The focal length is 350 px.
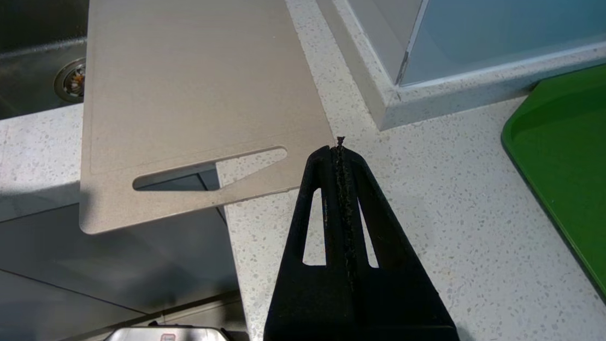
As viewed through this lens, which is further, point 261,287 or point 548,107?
point 548,107

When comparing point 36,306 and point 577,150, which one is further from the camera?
point 36,306

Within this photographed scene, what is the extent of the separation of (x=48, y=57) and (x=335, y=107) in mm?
677

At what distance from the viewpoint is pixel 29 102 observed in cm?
66.7

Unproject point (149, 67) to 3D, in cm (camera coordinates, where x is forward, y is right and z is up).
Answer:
(40.2, -17.6, 11.9)

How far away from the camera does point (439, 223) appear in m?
0.314

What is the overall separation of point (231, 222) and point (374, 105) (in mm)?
180

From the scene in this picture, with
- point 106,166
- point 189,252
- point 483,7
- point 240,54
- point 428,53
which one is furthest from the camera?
point 189,252

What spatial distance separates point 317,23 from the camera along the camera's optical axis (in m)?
0.425

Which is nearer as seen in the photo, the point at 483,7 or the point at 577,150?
the point at 483,7

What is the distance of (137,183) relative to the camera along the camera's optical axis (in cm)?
34.1

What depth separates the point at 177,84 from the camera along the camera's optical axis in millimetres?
389

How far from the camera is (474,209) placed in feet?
1.055

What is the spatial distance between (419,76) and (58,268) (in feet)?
1.879

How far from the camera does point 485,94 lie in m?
0.359

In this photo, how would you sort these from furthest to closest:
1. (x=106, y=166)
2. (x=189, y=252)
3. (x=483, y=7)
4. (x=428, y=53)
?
(x=189, y=252), (x=106, y=166), (x=428, y=53), (x=483, y=7)

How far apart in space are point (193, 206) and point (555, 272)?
1.041 ft

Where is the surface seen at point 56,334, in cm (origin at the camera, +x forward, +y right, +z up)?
(88.4, -62.8, -41.7)

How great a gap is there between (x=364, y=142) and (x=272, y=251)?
141 mm

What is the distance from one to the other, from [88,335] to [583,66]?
49.06 inches

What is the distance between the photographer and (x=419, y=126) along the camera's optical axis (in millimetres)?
365

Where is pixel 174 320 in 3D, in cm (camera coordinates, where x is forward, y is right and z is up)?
(106.2, -39.2, -45.6)

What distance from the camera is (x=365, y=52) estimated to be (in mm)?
345
